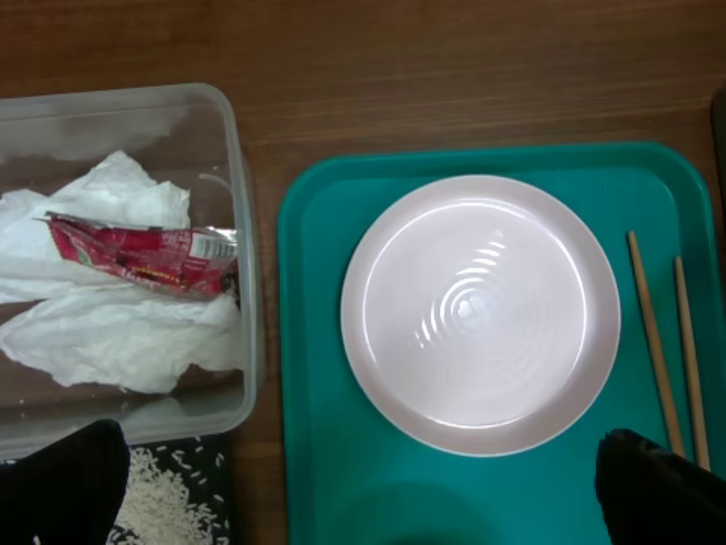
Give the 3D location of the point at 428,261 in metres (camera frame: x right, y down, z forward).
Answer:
(0.047, -0.008, 0.348)

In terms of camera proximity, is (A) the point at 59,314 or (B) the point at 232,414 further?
(A) the point at 59,314

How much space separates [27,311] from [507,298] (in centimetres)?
32.3

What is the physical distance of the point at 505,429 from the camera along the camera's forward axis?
33.6 cm

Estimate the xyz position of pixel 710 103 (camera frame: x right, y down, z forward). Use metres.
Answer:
(0.266, -0.129, 0.372)

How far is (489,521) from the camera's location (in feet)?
1.098

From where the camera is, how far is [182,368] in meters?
0.326

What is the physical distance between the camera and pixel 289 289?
34.4 centimetres

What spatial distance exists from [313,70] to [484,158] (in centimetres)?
14.5

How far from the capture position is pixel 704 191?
13.80 inches

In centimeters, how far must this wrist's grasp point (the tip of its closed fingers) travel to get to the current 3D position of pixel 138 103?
24.9

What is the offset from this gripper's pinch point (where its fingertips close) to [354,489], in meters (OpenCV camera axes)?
(-0.005, 0.115, 0.241)

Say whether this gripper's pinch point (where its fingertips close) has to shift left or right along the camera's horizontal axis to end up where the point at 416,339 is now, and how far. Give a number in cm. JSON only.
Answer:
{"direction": "right", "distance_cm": 3.8}

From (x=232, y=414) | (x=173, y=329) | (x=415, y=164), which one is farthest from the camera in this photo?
(x=415, y=164)

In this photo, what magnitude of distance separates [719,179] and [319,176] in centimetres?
29.8

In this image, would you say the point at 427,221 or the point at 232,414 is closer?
the point at 232,414

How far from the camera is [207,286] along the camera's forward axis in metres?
0.315

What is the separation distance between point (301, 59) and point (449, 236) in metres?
0.175

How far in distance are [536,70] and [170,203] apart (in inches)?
11.34

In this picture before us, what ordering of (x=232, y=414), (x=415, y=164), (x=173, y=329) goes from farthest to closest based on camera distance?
1. (x=415, y=164)
2. (x=173, y=329)
3. (x=232, y=414)

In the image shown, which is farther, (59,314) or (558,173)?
(558,173)

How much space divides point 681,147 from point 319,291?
0.961 ft

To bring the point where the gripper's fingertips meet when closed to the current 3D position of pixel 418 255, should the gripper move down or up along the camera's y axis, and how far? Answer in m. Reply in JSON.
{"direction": "up", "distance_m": 0.046}

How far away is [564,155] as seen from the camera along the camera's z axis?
352 millimetres

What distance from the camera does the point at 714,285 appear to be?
347 millimetres

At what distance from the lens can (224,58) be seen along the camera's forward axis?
0.373 metres

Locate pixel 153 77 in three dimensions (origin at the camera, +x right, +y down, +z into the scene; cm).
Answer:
(-15.9, -14.8, 37.2)
